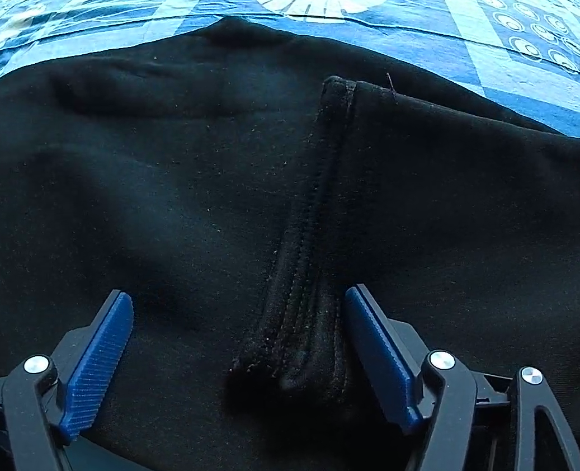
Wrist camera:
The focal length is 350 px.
Tell me the distance from the camera to the leg hems near (306, 278). In millimetres, please.
112 mm, roughly.
The point at (175, 281) — depth in millimetres?
Approximately 112 mm.
Looking at this photo, what's the depth of the point at (402, 387) in millimetres?
72 mm or so.
Which one's further back, the point at (281, 122) or the point at (59, 3)?
The point at (59, 3) is further away.
Estimate how far from the lens the point at (278, 107) is. In millimetres, please.
Roughly 153 mm.
Find the depth of the point at (5, 36). In millimetres, please.
Roughly 282 mm.
Estimate depth: the point at (424, 317). In millimetres, please.
That's 110 mm.
